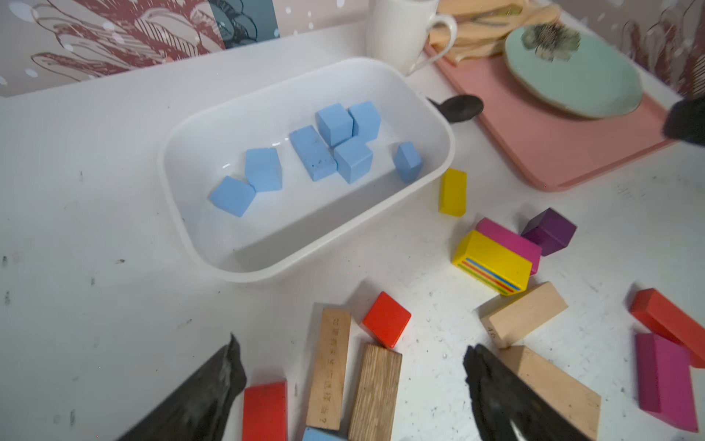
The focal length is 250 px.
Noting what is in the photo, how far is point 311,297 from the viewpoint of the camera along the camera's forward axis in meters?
0.23

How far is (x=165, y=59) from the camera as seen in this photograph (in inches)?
14.26

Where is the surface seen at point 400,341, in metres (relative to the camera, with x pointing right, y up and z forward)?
(0.043, -0.102, 0.214)

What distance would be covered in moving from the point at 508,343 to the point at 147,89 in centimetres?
48.3

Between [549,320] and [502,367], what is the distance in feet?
0.69

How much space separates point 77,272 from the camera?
22.0 centimetres

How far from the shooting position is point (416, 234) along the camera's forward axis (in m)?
0.26

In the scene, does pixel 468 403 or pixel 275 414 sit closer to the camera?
pixel 275 414

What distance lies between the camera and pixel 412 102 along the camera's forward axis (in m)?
0.26

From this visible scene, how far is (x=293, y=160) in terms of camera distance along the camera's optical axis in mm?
286

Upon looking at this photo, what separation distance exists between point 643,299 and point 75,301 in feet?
1.68

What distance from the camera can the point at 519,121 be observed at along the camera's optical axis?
339 millimetres

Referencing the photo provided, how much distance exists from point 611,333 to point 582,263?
0.06 meters

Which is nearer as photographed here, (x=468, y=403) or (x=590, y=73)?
(x=468, y=403)

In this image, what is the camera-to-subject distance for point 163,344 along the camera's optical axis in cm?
20.1

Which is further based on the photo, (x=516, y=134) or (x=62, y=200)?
(x=516, y=134)

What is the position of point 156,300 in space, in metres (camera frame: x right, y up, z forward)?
(-0.169, -0.069, 0.215)

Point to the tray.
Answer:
(313, 232)
